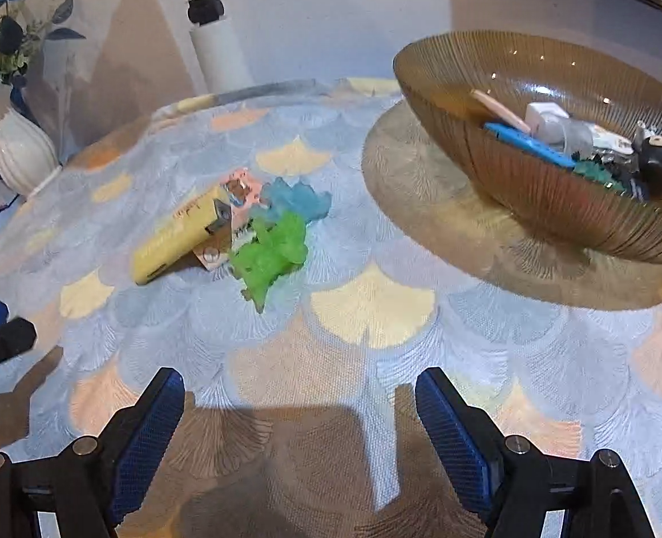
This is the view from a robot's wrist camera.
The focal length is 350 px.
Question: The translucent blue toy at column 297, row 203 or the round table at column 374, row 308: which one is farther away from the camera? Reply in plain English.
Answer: It's the translucent blue toy.

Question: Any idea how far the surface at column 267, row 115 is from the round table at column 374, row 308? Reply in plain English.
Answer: About 216 mm apart.

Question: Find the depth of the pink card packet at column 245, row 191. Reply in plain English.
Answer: It's 199 mm away.

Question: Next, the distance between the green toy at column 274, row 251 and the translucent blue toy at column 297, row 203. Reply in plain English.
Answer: Roughly 35 mm.

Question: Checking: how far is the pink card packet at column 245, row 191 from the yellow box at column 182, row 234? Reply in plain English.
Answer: It comes to 46 mm.

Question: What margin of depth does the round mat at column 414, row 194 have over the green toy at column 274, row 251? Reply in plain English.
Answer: The round mat at column 414, row 194 is 36 mm farther back.

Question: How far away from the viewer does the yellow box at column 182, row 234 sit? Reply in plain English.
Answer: 174 mm, roughly.

